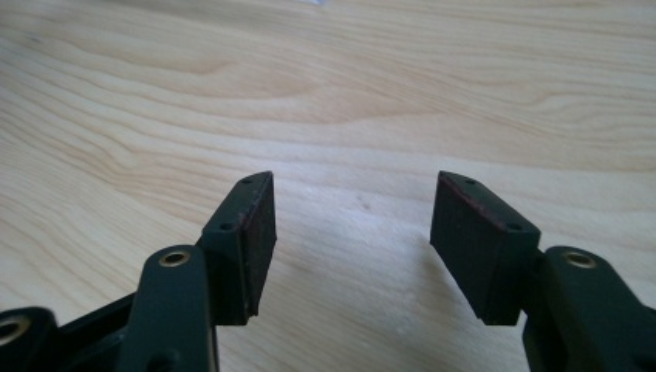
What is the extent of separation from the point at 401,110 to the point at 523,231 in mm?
92

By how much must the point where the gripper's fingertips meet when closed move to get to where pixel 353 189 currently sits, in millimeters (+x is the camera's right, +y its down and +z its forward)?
(1, -5, 20)

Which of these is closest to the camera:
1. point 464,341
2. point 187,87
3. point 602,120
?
point 464,341

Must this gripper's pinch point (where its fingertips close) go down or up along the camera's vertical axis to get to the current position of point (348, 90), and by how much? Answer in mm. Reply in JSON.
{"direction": "up", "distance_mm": 51}

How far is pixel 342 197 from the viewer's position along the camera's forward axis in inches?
5.15

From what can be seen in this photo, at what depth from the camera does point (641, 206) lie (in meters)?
0.118

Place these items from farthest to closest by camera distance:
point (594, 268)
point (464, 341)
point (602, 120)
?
1. point (602, 120)
2. point (464, 341)
3. point (594, 268)

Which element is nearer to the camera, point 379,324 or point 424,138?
point 379,324

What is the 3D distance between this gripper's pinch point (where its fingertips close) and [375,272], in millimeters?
24

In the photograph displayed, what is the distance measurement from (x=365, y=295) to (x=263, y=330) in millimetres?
35

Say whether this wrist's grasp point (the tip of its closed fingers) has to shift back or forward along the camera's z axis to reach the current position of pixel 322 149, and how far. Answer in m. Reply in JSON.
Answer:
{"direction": "forward", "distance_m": 0.031}

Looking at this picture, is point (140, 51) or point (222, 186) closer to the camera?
point (222, 186)

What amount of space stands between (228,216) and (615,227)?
0.128m

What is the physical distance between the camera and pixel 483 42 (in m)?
0.166

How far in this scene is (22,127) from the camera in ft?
0.554

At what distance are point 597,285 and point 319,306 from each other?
0.248ft

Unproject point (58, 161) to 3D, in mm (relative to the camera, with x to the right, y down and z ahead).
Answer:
(-125, -11, 155)

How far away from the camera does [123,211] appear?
0.451 feet

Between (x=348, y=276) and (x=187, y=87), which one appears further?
(x=187, y=87)

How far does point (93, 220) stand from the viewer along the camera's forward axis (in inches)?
5.38

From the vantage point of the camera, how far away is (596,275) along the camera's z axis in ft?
0.202

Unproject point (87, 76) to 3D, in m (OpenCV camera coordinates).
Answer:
(-0.133, -0.060, 0.184)

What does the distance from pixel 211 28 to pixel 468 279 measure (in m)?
0.190

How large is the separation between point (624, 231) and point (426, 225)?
66 mm

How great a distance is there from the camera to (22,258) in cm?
13.1

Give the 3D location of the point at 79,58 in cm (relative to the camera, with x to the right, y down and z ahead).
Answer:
(-14.4, -7.4, 19.4)

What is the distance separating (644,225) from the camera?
0.114 m
